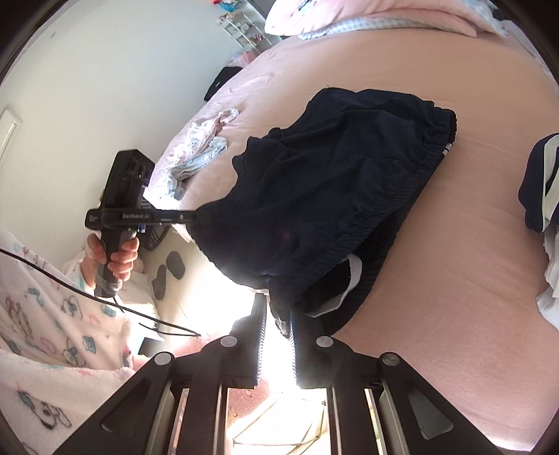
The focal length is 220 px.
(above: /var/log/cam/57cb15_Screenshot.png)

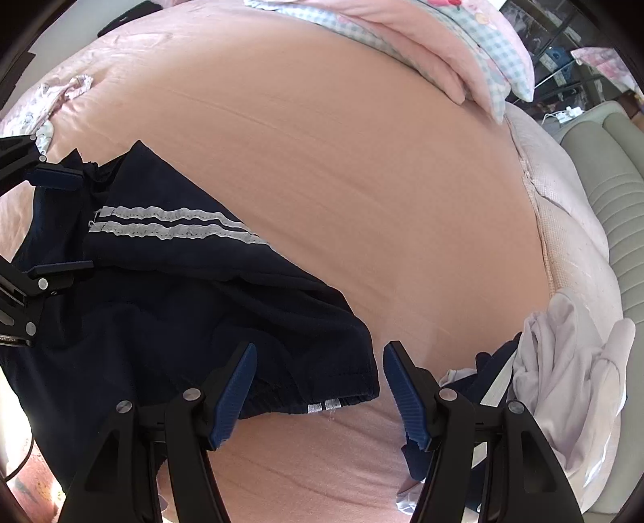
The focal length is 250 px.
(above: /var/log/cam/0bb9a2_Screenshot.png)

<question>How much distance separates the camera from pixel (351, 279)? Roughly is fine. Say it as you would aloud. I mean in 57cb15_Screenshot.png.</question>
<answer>fifteen centimetres</answer>
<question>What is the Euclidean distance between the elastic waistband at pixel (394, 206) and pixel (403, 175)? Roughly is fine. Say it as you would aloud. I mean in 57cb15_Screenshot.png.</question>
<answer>three centimetres</answer>
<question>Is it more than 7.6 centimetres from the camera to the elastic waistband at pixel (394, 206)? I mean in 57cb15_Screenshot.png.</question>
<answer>yes</answer>
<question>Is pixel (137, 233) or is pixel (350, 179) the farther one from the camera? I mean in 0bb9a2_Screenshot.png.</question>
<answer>pixel (350, 179)</answer>
